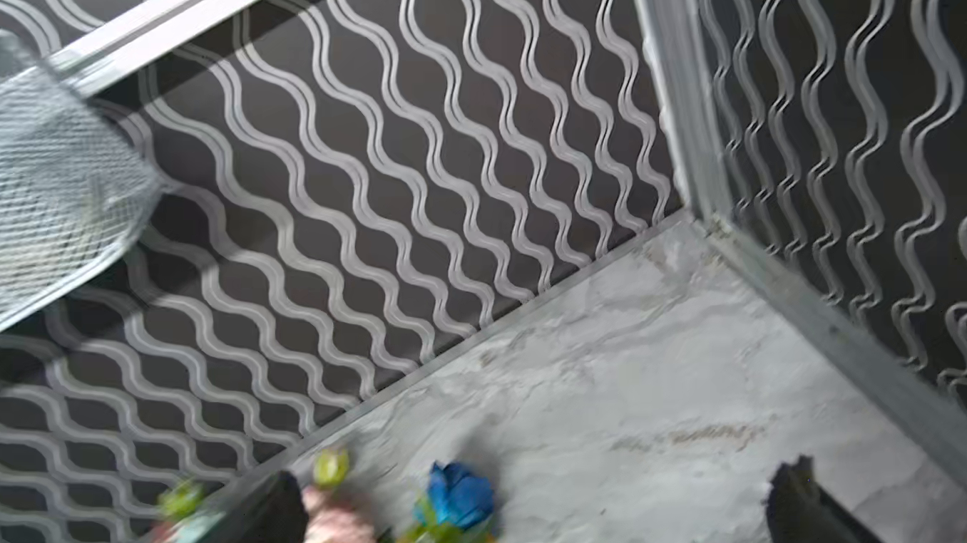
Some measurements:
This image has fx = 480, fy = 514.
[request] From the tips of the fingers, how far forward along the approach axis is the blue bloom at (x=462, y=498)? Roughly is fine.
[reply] 7 in
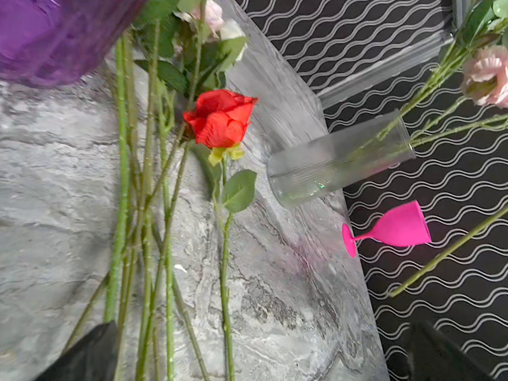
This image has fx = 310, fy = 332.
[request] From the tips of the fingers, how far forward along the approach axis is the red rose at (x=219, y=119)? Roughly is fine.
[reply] 8 in
